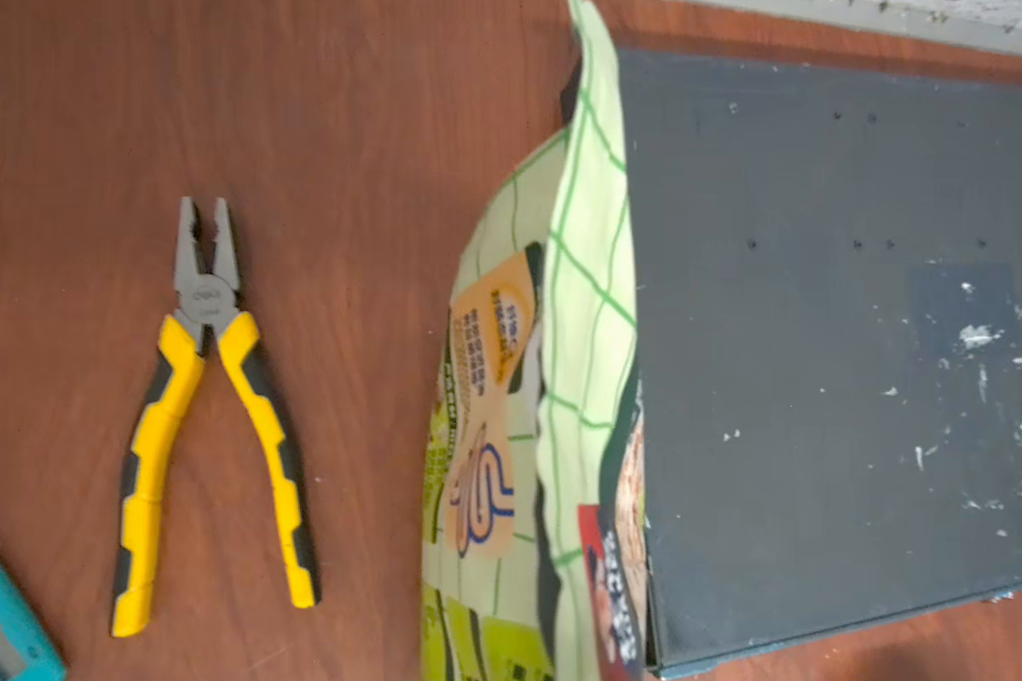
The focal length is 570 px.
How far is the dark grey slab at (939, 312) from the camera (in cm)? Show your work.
Real size ≈ 28.2 cm
Edges: (927, 79), (956, 601)
Size in pixels = √((956 - 927)² + (601 - 79)²) = 523 px
Depth = focal length × real size / size in pixels = 570 × 28.2 / 523 = 30.7 cm
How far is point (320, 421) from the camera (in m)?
0.271
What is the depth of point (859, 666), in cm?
32.8
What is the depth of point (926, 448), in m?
0.306
